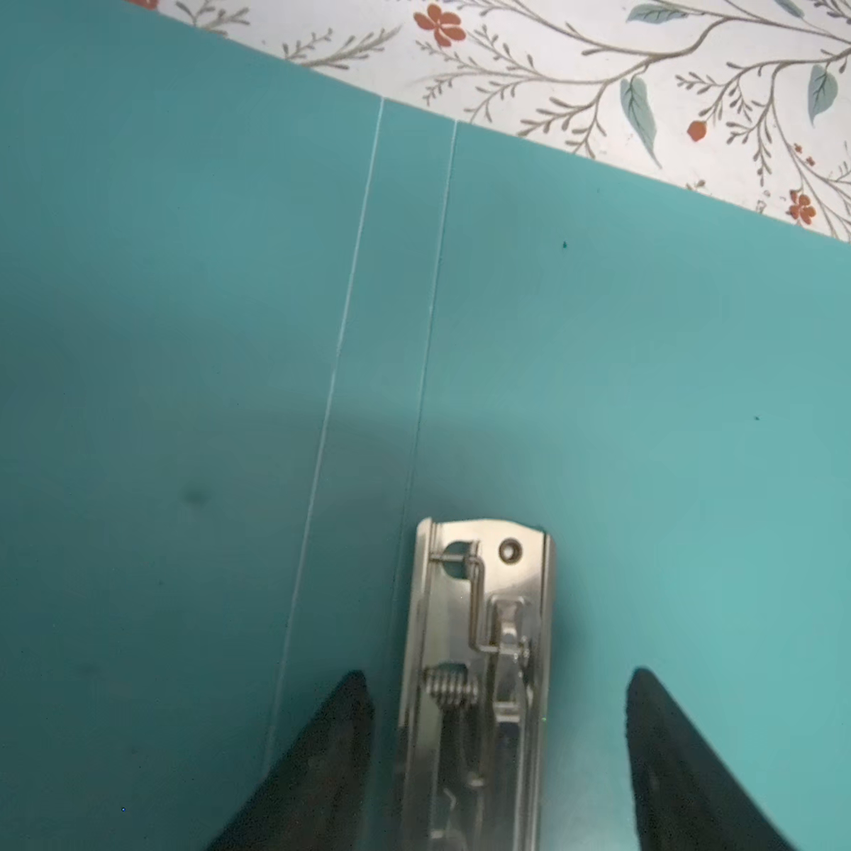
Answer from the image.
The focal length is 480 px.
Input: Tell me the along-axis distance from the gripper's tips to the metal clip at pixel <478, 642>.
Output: 1.1cm in the pointing direction.
